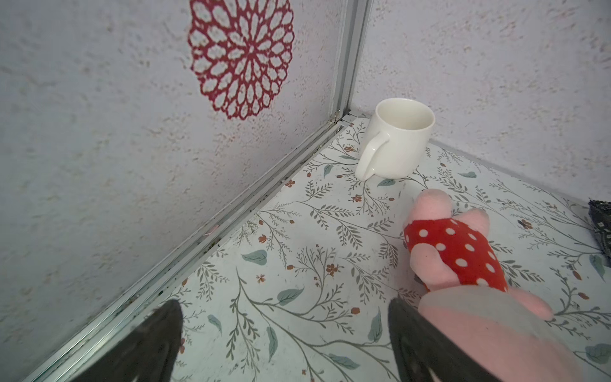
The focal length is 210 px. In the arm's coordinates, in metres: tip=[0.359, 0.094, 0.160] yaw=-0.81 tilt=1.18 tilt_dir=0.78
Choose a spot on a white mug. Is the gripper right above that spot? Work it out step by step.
White mug: pixel (397, 134)
Going straight down, the gripper lands at: (298, 352)
Error right in the image ≈ 0.138 m
Error up in the image ≈ 0.211 m
Image right, in the arm's axes = (cos(yaw), sin(yaw)) = (cos(-0.81), sin(-0.81)) = (0.689, -0.724)
Image up, in the arm's axes = (-sin(yaw), cos(yaw)) = (0.724, 0.689)
Move = error right × image right + error up × image up = 0.138 × (0.689, -0.724) + 0.211 × (0.724, 0.689) = (0.248, 0.045) m
New position = tip + move = (0.359, 0.094) + (0.248, 0.045) = (0.607, 0.139) m
Distance to move = √(0.248² + 0.045²) = 0.252 m
Lined up (within 0.02 m)? 0.252 ≥ 0.02, so no
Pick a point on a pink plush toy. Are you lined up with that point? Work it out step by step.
Pink plush toy: pixel (491, 317)
Going straight down, the gripper lands at: (298, 352)
Error right in the image ≈ 0.139 m
Error up in the image ≈ 0.010 m
Image right, in the arm's axes = (cos(yaw), sin(yaw)) = (cos(-0.81), sin(-0.81)) = (0.689, -0.724)
Image up, in the arm's axes = (-sin(yaw), cos(yaw)) = (0.724, 0.689)
Move = error right × image right + error up × image up = 0.139 × (0.689, -0.724) + 0.010 × (0.724, 0.689) = (0.103, -0.094) m
New position = tip + move = (0.359, 0.094) + (0.103, -0.094) = (0.462, 0.000) m
Distance to move = √(0.103² + (-0.094)²) = 0.139 m
Lined up (within 0.02 m)? 0.139 ≥ 0.02, so no
